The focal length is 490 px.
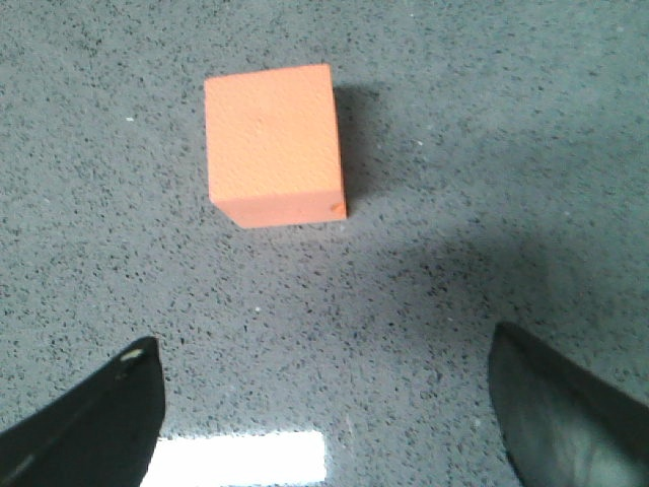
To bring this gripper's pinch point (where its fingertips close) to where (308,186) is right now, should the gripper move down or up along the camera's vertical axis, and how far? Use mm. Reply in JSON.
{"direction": "up", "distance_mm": 53}

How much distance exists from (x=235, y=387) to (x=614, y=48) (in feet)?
0.95

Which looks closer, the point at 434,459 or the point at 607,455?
the point at 607,455

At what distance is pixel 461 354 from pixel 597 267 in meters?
0.09

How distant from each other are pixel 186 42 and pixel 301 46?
73 mm

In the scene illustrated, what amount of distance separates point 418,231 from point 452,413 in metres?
0.10

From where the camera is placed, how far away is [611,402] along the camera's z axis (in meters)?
0.08

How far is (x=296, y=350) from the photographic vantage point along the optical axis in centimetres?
26.8

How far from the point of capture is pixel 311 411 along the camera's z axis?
0.26 meters

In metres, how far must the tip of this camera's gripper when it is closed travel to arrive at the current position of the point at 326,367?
0.15

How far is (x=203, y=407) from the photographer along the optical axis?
266mm

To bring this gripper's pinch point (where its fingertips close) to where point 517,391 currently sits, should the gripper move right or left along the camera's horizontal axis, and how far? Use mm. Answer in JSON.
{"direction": "right", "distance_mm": 38}

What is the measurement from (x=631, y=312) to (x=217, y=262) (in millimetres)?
223

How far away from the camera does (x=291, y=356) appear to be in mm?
268

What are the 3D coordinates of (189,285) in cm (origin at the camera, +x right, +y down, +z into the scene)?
(-7.8, 3.0, 28.0)

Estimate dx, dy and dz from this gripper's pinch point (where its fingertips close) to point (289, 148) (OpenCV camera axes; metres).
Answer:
(-0.018, -0.070, 0.108)

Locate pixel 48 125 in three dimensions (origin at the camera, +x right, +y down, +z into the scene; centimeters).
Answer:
(-17.2, -6.6, 30.7)

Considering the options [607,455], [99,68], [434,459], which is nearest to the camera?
[607,455]

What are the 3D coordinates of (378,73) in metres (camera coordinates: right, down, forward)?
(0.030, -0.096, 0.299)

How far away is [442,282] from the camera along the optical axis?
270 mm

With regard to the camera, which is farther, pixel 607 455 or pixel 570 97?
pixel 570 97

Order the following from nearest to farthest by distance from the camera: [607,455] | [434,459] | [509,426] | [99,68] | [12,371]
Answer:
[607,455], [509,426], [434,459], [12,371], [99,68]

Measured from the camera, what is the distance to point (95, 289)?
28.4 cm

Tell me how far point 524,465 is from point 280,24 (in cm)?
28.1

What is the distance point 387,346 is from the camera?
0.27 meters

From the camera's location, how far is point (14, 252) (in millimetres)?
292

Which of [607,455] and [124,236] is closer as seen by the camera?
[607,455]
